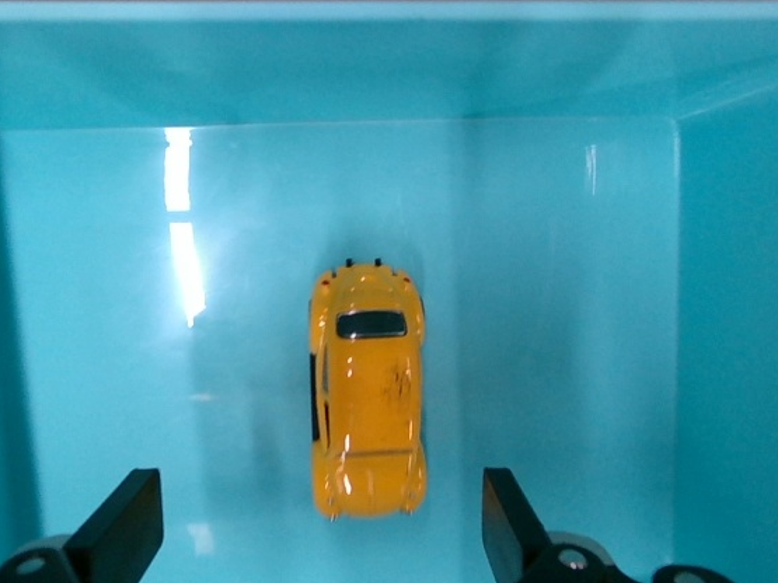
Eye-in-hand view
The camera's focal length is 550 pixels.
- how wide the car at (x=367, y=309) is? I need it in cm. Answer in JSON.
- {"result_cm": 4.2}
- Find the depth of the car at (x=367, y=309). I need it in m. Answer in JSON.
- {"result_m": 0.198}
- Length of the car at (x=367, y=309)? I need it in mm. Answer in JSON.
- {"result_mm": 94}
